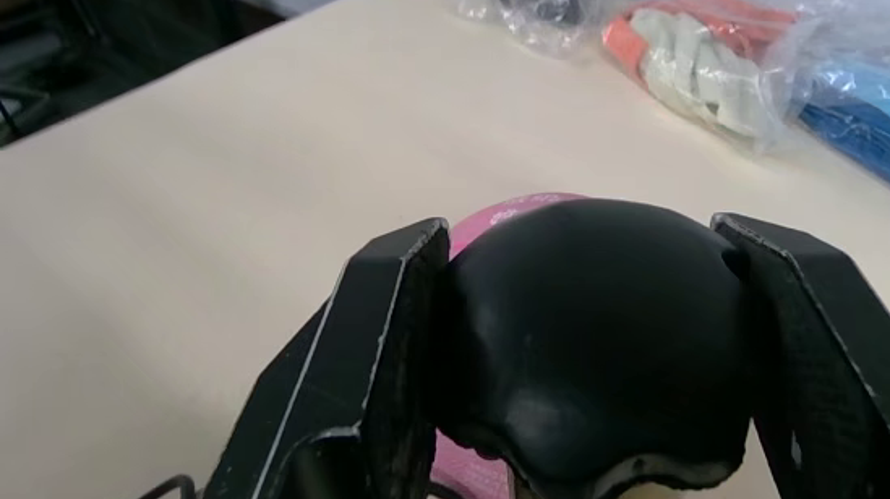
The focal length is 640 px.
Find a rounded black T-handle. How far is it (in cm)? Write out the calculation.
Pixel: (589, 347)
Endpoints: (430, 390), (749, 400)
Size in the image = √((749 - 430)² + (400 - 390)²) = 319 px
Actual size ≈ 3.8 cm
Distance from the camera = focal length · actual size / size in the image = 640 · 3.8 / 319 = 7.6 cm
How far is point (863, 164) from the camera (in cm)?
55.4
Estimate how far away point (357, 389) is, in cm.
6.1
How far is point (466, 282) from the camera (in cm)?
8.3
